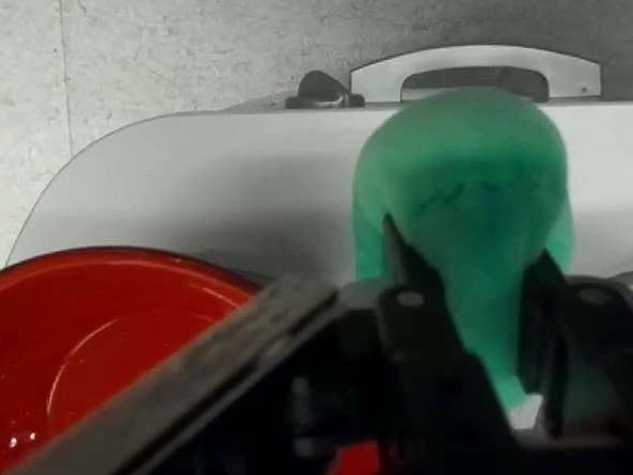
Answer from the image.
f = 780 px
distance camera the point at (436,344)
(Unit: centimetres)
11.1 cm, roughly.

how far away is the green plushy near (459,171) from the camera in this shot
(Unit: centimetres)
15.6 cm from the camera.

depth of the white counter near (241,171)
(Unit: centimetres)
About 27.9 cm from the camera.

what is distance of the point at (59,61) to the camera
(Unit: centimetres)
The camera is 74.2 cm from the point at (59,61).

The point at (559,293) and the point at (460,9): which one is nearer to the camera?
Closer: the point at (559,293)

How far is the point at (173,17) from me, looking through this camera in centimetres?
72.1 cm, roughly.

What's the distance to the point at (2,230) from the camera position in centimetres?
Looks like 78.3 cm.

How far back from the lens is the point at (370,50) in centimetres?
70.6 cm.

